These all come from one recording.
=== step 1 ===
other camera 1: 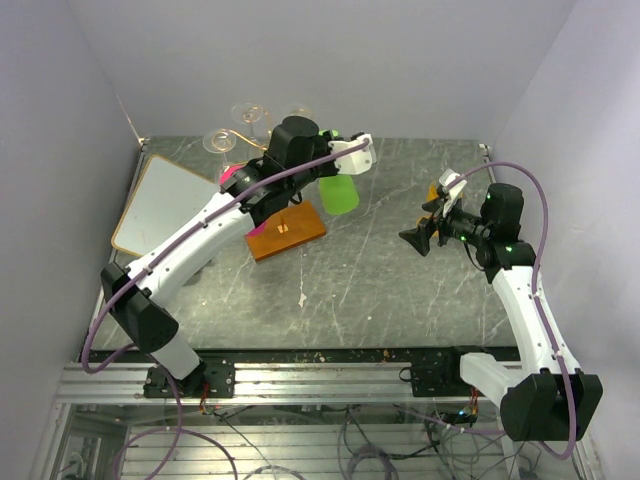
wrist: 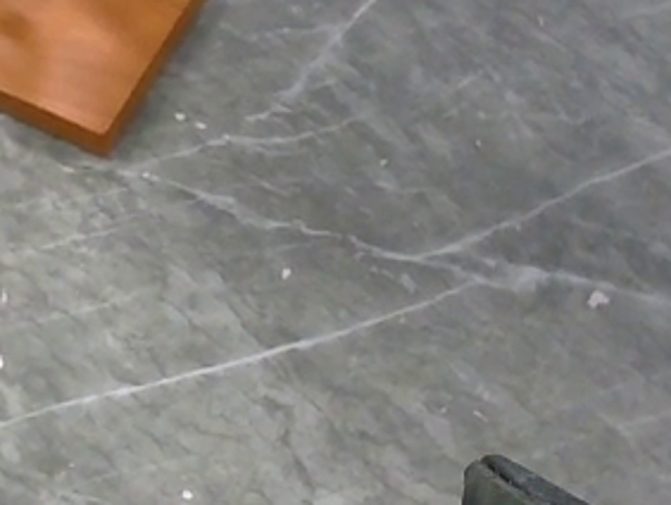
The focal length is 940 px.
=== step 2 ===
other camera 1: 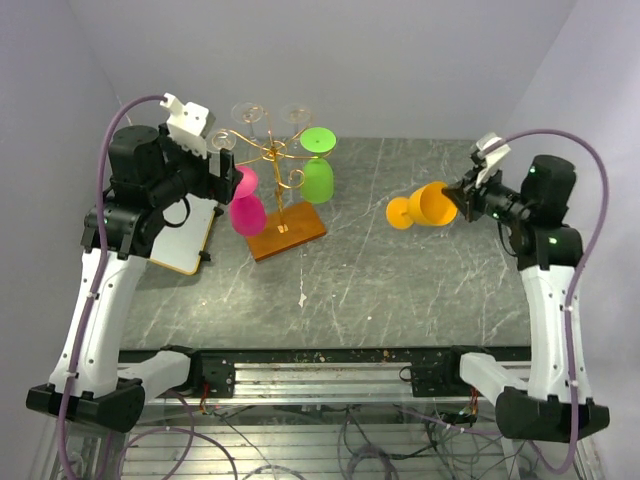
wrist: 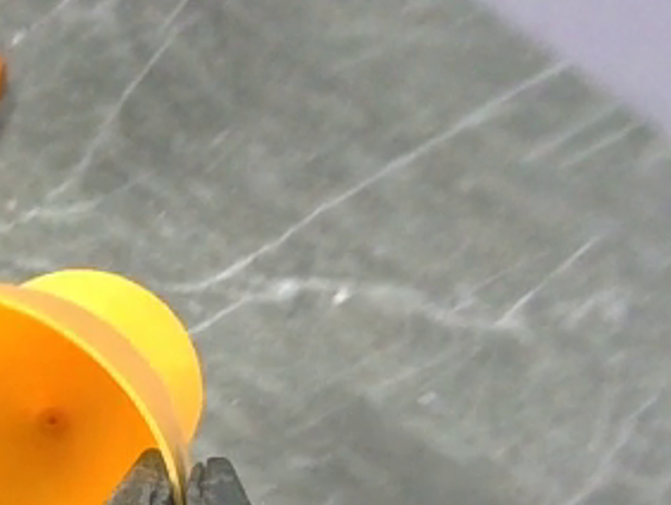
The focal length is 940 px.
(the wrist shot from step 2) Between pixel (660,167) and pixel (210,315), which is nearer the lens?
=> pixel (210,315)
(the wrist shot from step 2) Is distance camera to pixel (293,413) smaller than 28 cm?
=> nope
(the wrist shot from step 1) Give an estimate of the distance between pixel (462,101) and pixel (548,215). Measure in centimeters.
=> 7.1 cm
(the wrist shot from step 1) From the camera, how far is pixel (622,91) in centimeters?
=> 49.2 cm
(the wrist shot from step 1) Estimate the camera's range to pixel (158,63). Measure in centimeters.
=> 44.3 cm
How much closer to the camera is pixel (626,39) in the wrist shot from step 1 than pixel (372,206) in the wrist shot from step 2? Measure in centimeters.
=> 8.1 cm
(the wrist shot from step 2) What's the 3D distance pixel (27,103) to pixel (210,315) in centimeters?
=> 17.5 cm
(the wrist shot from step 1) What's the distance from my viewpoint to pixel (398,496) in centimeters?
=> 37.9 cm
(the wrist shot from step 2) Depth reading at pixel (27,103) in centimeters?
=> 56.3 cm
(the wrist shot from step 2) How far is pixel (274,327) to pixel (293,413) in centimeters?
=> 5.2 cm
